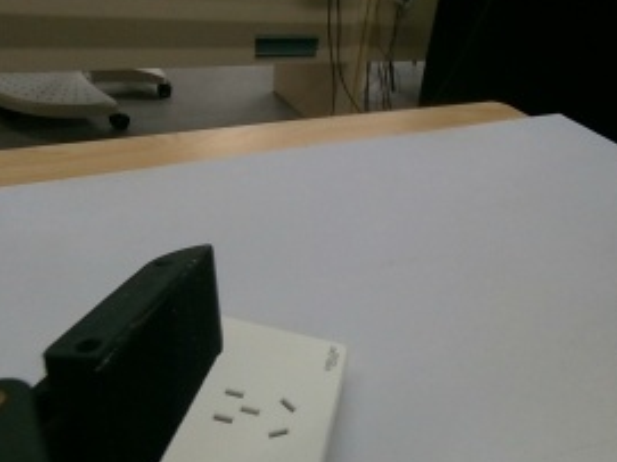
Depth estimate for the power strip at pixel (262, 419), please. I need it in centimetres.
about 20.4 cm
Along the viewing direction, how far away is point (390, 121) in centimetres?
about 59.3 cm
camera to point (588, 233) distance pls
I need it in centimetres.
about 40.0 cm
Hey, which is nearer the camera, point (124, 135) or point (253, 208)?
point (253, 208)
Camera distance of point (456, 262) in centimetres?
about 34.5 cm
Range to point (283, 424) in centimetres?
about 20.3 cm
